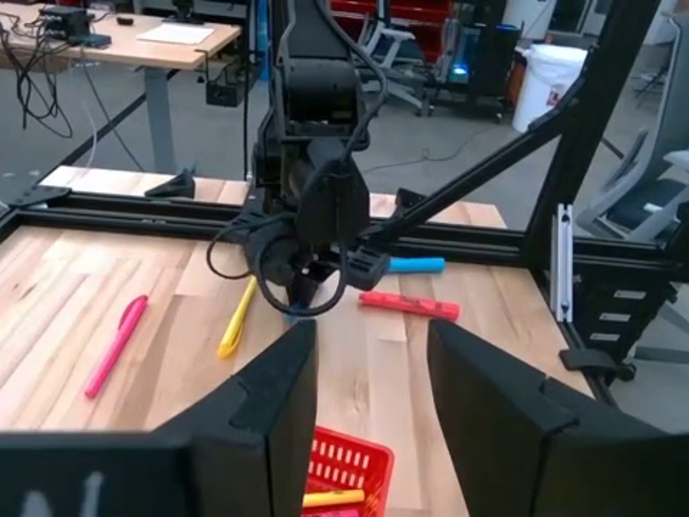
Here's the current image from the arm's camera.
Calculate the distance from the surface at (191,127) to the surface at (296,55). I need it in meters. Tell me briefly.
Roughly 2.916 m in a straight line.
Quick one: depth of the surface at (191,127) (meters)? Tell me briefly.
It's about 3.064 m away.
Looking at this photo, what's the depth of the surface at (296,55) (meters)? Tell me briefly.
I'd estimate 0.405 m.
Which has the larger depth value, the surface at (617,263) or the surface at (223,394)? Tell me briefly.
It would be the surface at (617,263).
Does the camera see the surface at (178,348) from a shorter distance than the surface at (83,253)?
Yes.
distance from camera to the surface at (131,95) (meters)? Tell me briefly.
Somewhere near 3.374 m.
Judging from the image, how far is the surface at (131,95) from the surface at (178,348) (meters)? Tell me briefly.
Just about 3.457 m.
